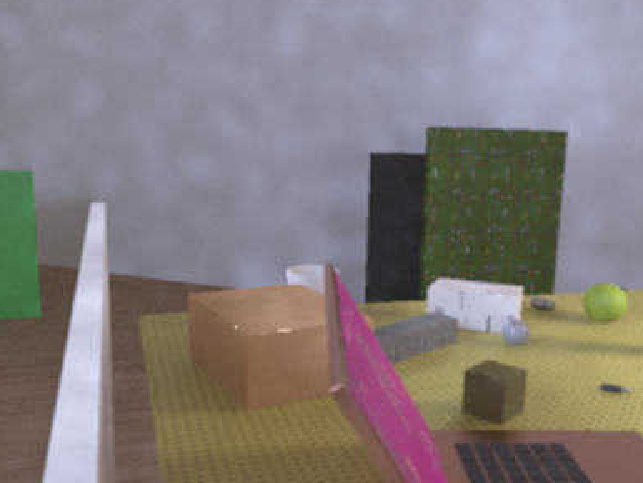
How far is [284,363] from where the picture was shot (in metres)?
0.842

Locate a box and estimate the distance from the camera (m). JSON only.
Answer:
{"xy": [475, 303], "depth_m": 1.153}

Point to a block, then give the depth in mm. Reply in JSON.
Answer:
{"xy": [493, 392], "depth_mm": 799}

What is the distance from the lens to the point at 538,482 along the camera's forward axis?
0.646m

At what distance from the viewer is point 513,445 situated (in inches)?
28.33

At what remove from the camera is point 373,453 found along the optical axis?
40.5cm

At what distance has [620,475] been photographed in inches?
26.02

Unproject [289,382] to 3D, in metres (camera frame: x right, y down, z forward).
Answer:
(-0.037, 0.162, 0.849)

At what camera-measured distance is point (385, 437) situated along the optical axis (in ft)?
1.425

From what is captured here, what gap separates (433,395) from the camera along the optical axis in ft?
2.900

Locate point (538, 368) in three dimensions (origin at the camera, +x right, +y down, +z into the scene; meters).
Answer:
(0.295, 0.174, 0.984)

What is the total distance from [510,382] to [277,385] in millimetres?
261

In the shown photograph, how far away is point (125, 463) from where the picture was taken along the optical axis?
2.348 metres
